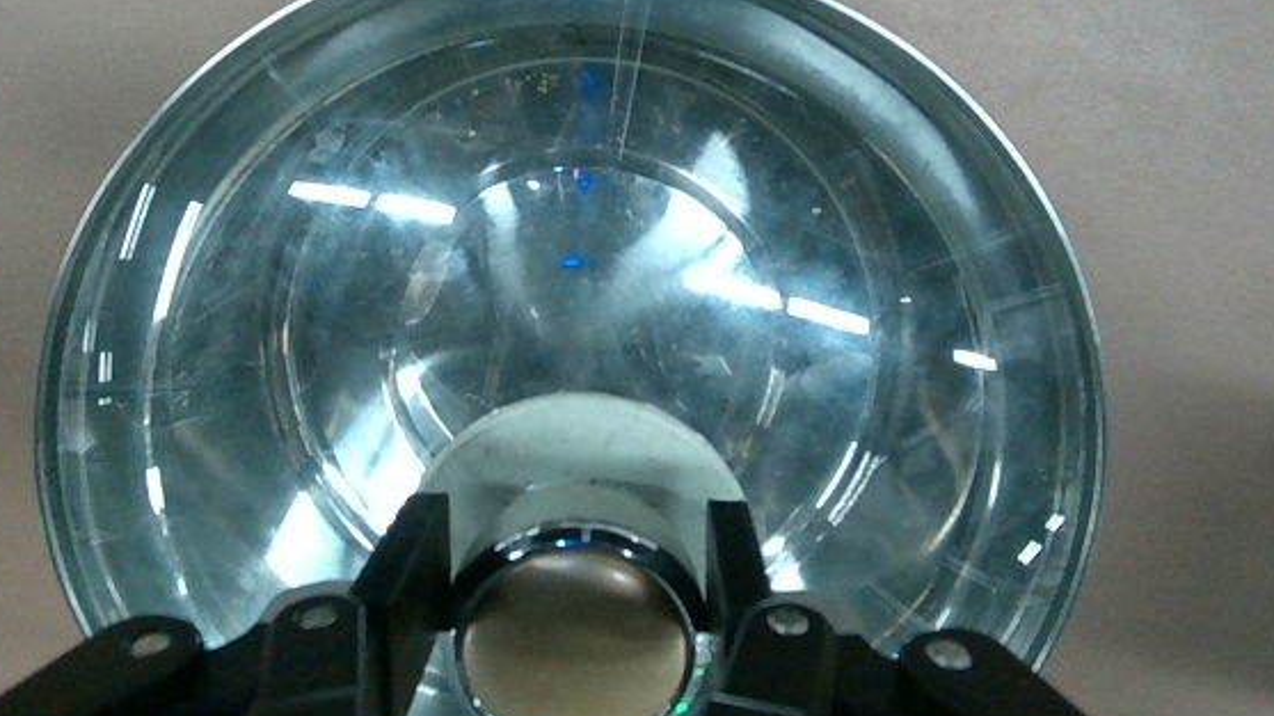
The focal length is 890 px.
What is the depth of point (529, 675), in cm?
15.2
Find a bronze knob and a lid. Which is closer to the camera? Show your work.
Bronze knob: at (575, 646), depth ~ 15.0 cm
Lid: at (579, 257), depth ~ 23.0 cm
Comparison: 15.0 < 23.0
Closer to the camera: bronze knob
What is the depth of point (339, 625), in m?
0.11
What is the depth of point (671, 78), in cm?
21.2
